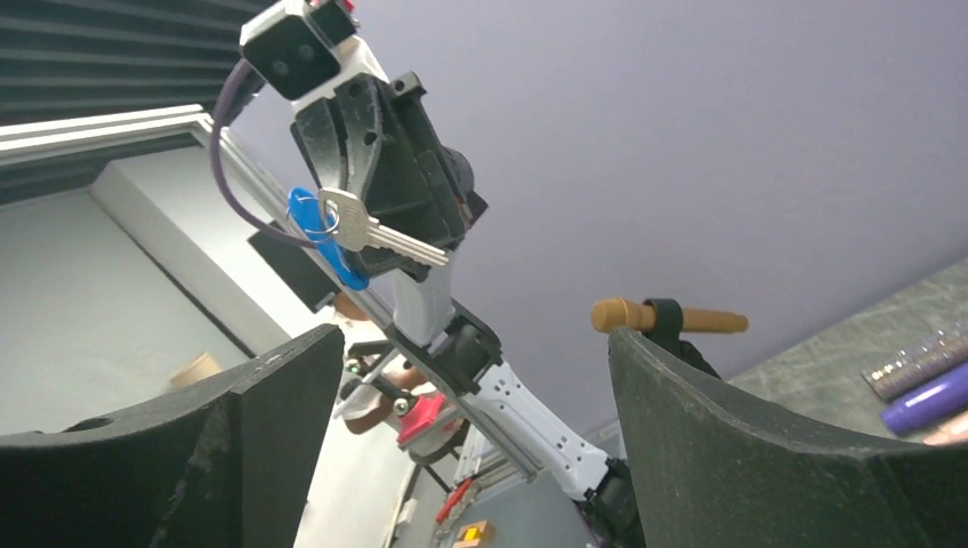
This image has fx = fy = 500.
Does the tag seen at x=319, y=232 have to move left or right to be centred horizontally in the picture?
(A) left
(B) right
B

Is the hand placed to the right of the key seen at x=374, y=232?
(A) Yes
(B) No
A

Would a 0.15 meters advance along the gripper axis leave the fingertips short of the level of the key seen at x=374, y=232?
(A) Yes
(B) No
B

